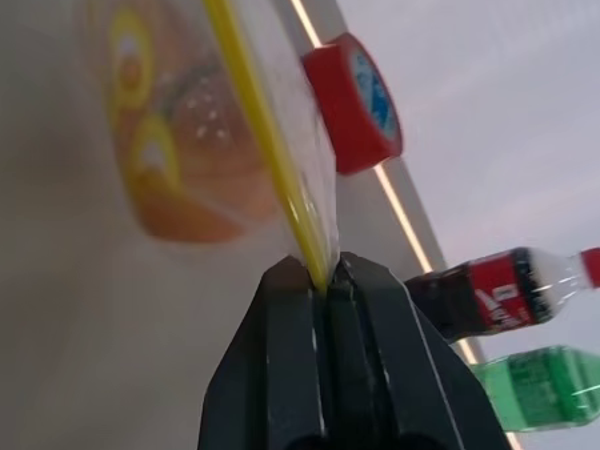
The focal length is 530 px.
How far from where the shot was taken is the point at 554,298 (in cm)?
40.5

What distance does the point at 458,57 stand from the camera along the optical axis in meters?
0.768

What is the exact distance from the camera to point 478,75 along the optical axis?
758mm

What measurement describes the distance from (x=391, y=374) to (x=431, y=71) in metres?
0.789

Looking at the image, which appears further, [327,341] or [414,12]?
[414,12]

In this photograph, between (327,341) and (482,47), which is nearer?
(327,341)

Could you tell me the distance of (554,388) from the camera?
40.5cm

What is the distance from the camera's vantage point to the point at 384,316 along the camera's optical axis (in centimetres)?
7.0

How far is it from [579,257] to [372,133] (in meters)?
0.182

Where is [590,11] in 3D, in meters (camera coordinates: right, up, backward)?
(0.377, 0.279, -0.693)

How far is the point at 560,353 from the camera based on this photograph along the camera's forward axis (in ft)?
1.373

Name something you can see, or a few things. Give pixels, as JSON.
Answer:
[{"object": "orange snack", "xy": [179, 148]}]

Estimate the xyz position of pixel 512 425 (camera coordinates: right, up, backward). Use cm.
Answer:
(16.6, -15.7, -42.1)

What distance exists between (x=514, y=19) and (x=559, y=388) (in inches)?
20.84

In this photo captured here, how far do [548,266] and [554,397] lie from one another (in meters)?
0.097

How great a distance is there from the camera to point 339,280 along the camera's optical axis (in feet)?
0.259

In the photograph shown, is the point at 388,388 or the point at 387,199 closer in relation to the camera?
the point at 388,388

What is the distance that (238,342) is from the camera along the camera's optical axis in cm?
6.9
